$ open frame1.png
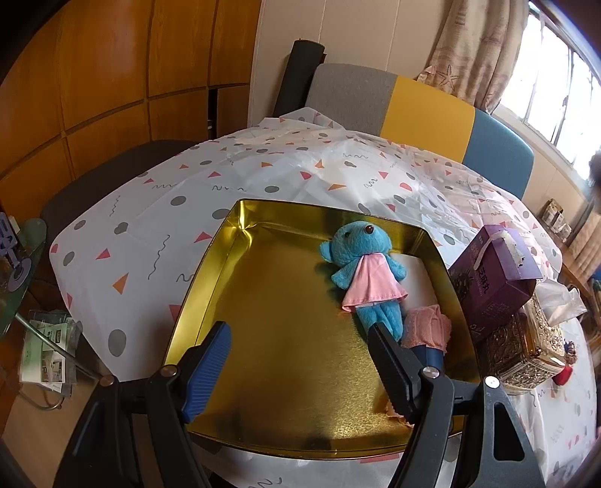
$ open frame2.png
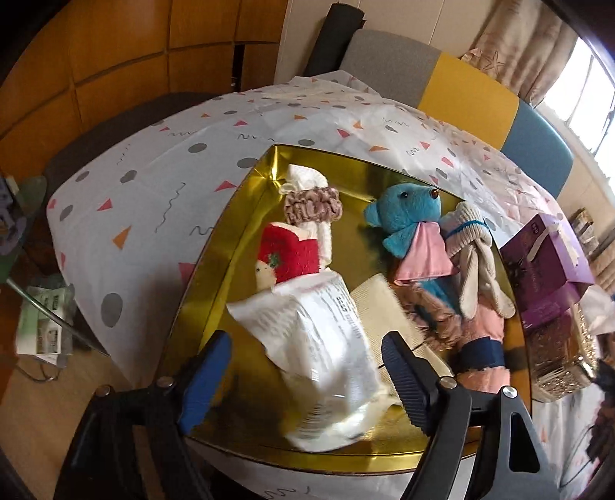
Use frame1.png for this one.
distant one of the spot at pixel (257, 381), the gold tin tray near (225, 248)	the gold tin tray near (225, 248)
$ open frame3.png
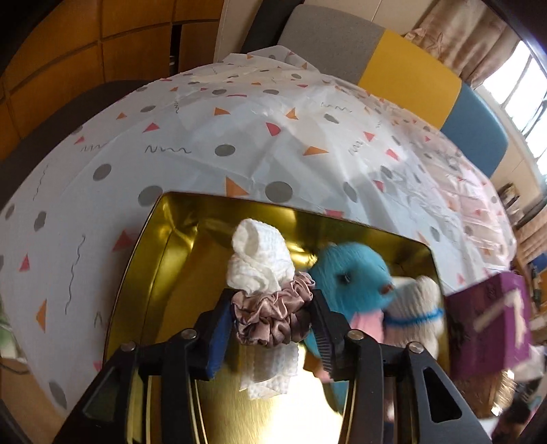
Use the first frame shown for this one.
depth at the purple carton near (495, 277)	18 cm
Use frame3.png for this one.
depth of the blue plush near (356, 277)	13 cm
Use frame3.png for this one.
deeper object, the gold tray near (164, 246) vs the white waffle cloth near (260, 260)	the gold tray
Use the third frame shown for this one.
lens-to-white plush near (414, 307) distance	13 cm
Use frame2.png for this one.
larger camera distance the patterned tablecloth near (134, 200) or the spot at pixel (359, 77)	the spot at pixel (359, 77)
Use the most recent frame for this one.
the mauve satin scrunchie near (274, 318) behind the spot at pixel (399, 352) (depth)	3 cm
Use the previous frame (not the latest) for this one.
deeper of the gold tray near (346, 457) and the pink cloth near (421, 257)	the pink cloth
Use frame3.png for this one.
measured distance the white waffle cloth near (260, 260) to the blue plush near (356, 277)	7 cm
